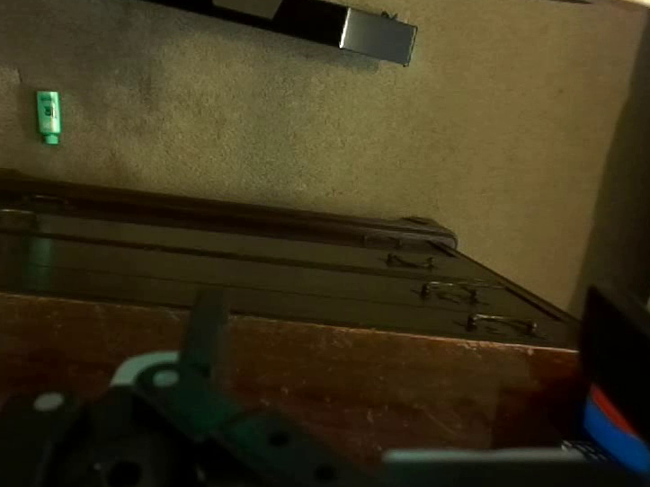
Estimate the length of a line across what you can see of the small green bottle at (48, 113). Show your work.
Physical size ≈ 10.1 cm
Edges: (47, 90), (50, 145)
Size in the image = √((50 - 47)² + (145 - 90)²) = 55 px
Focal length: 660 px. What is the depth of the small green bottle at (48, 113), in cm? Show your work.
Depth = focal length · physical size / size in the image = 660 · 10.1 / 55 = 121.2 cm
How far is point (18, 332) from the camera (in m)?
0.54
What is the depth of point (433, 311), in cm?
66.4
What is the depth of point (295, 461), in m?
0.09
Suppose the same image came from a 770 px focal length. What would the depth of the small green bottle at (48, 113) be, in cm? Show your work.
Depth = focal length · physical size / size in the image = 770 · 10.1 / 55 = 141.4 cm
